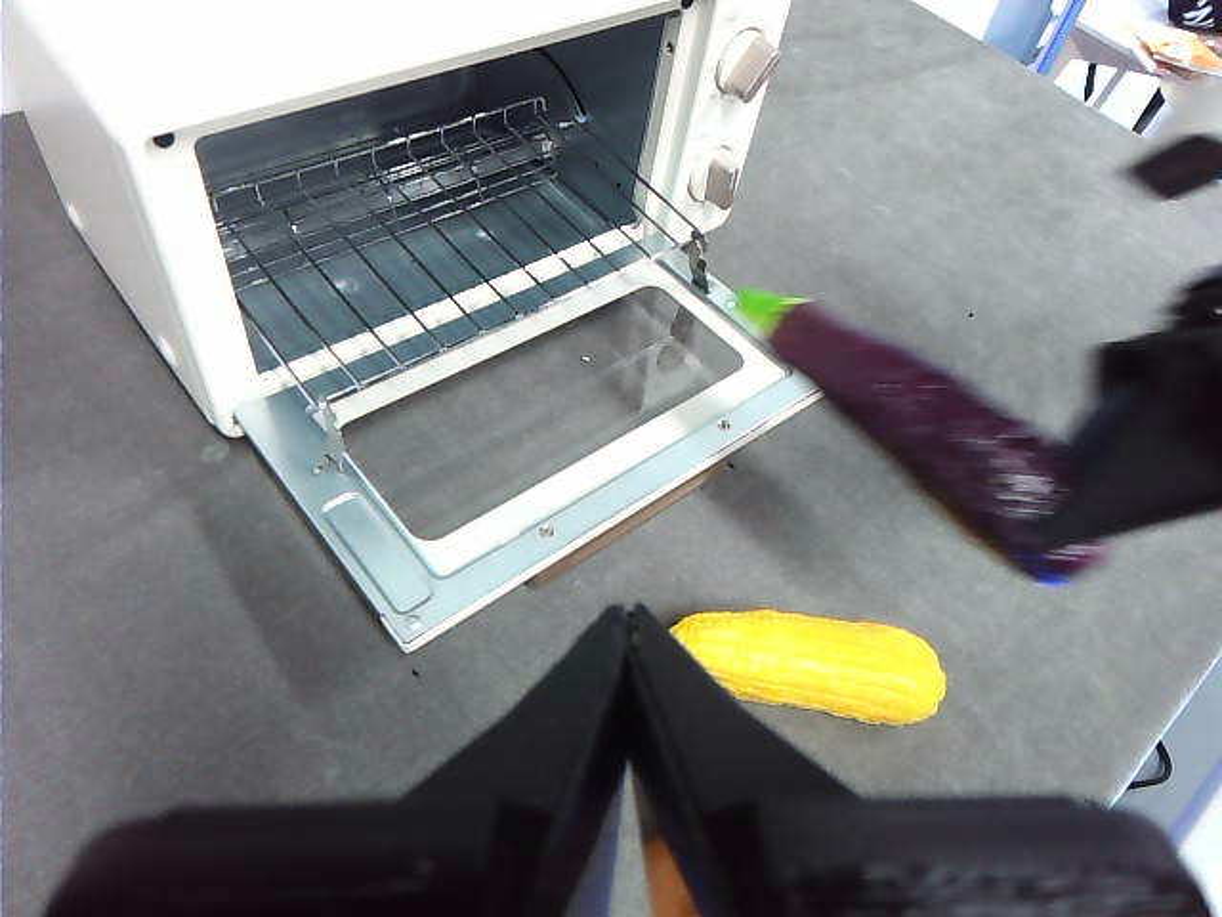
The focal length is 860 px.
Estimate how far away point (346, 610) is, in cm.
42.5
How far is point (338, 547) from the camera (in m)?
0.393
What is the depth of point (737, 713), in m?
0.094
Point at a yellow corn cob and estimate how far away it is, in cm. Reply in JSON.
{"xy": [871, 673], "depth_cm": 40.2}
